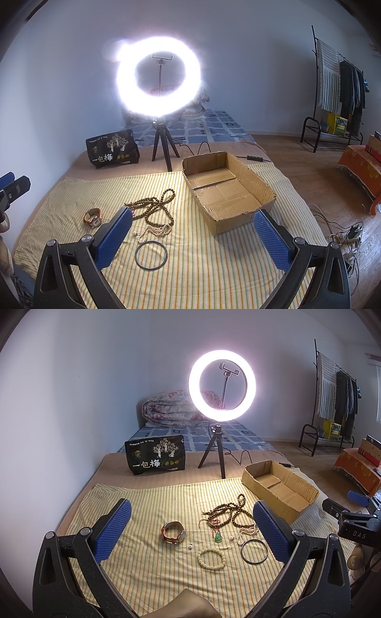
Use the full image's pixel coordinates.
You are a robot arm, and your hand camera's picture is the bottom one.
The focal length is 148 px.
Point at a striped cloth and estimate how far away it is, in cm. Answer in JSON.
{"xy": [148, 499], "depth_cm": 44.5}
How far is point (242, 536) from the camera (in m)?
0.317
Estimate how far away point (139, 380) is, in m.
1.218
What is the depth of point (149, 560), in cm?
26.2
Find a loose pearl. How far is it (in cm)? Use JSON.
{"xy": [190, 546], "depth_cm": 30.0}
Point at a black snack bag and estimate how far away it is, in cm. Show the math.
Position in the image: (156, 455)
Edges: (126, 458), (185, 452)
Size in the image = sqrt((185 - 126)**2 + (458 - 452)**2) = 59 px
Real size ~ 23.6 cm
Distance from the camera = focal length * real size / size in the image = 148 * 23.6 / 59 = 59.2 cm
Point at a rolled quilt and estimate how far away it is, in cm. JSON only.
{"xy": [171, 409], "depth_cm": 124.0}
